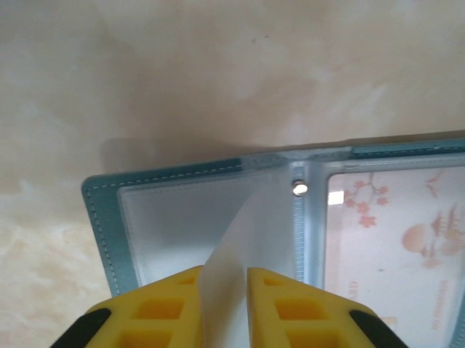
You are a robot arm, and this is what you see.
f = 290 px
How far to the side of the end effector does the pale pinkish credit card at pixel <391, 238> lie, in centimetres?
right 6.4 centimetres
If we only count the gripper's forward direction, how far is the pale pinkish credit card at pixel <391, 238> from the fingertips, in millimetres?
21 millimetres
